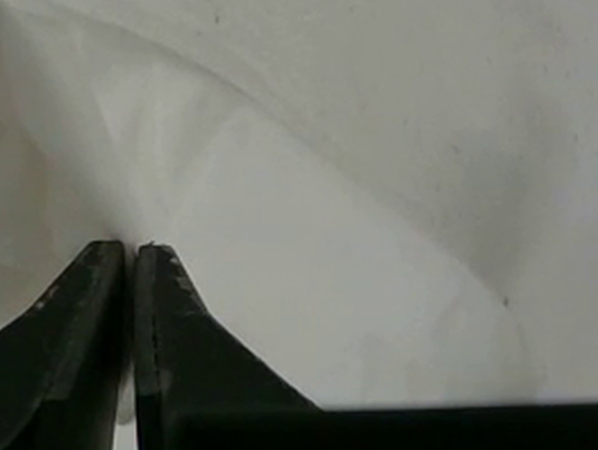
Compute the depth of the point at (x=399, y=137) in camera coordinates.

13.5 inches from the camera.

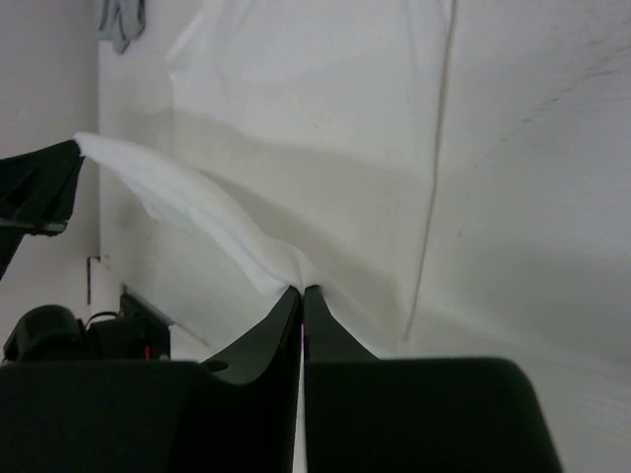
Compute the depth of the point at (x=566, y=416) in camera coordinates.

6.2 inches from the camera.

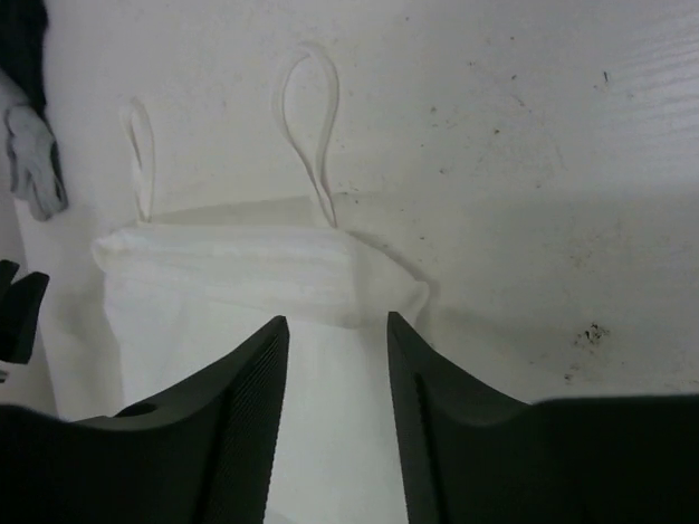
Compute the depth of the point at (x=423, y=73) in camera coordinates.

6.6 inches from the camera.

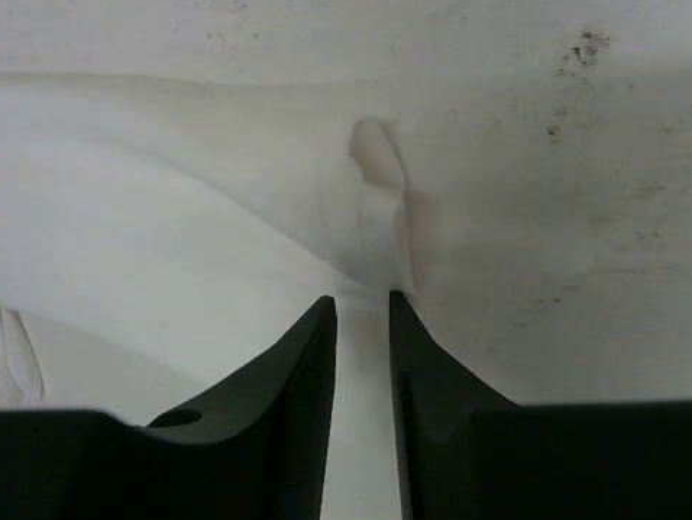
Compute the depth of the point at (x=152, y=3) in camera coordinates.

7.1 inches from the camera.

